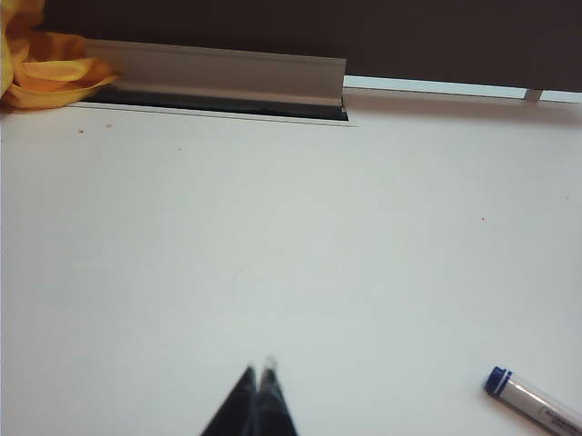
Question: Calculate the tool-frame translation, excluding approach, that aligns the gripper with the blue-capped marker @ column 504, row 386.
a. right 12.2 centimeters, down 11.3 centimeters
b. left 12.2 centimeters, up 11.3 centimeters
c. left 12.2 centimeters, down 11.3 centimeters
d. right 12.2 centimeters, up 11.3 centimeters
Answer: a.

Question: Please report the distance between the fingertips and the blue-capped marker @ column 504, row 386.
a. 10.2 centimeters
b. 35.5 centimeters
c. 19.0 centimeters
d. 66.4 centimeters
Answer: c.

